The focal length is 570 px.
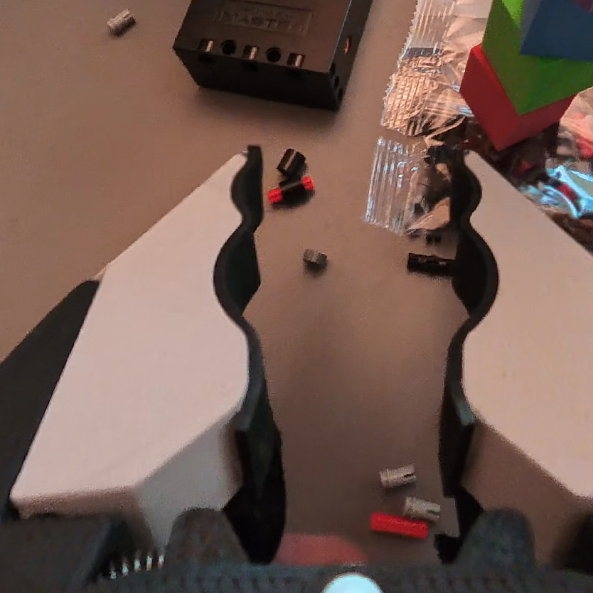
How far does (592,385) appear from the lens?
0.073 m

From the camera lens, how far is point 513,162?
17.2cm

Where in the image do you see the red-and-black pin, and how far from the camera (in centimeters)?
(291, 190), 19.2 centimeters

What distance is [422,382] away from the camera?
0.580ft

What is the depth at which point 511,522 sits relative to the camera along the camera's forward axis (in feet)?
0.199

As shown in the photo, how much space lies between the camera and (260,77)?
0.192 meters

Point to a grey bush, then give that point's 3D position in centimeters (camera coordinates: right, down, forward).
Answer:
(316,259), at (0.8, -1.4, 18.4)

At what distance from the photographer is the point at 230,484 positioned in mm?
78

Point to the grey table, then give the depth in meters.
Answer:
[44, 199], 0.219 meters
